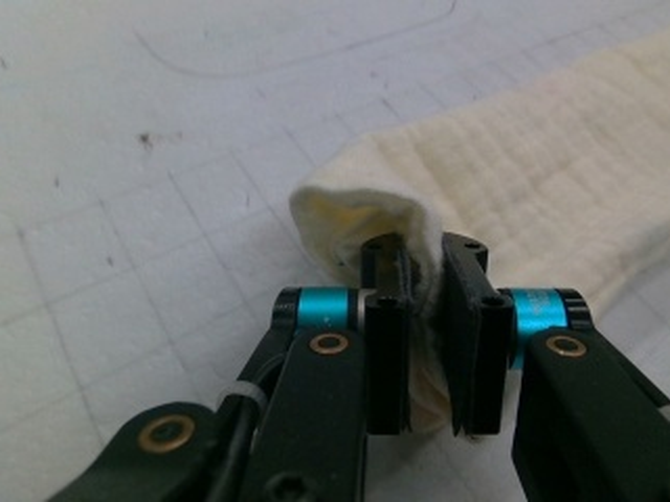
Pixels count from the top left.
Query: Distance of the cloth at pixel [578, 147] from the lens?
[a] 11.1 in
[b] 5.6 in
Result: [b] 5.6 in
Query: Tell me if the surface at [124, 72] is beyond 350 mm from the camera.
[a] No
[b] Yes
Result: [a] No
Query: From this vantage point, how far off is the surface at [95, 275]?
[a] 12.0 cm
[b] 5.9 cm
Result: [a] 12.0 cm
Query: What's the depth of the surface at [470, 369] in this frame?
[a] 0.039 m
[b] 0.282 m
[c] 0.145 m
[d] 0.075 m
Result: [d] 0.075 m
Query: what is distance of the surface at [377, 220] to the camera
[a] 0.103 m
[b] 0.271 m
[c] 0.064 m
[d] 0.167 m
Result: [a] 0.103 m
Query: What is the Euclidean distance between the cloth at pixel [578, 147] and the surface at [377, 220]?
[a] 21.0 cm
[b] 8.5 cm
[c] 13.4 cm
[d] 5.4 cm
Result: [b] 8.5 cm
